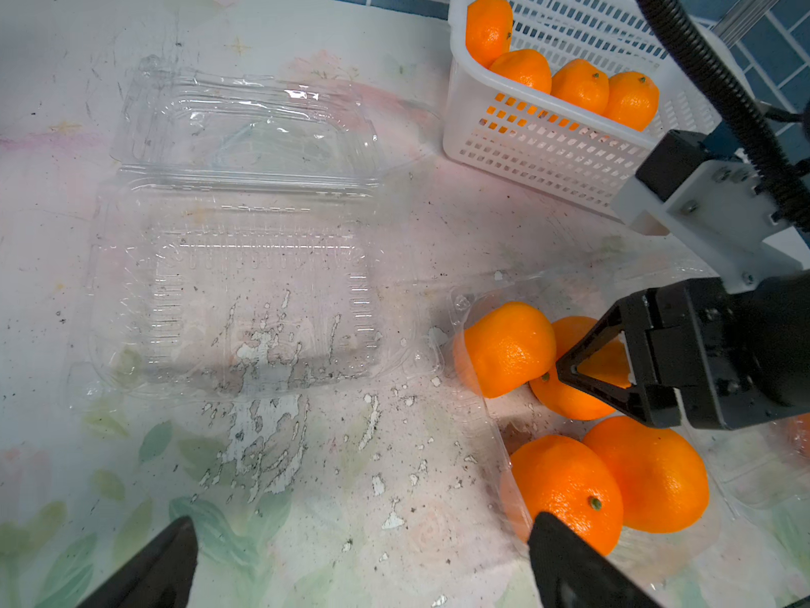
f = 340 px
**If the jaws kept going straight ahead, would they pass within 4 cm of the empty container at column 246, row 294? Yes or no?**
No

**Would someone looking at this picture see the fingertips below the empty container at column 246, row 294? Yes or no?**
Yes

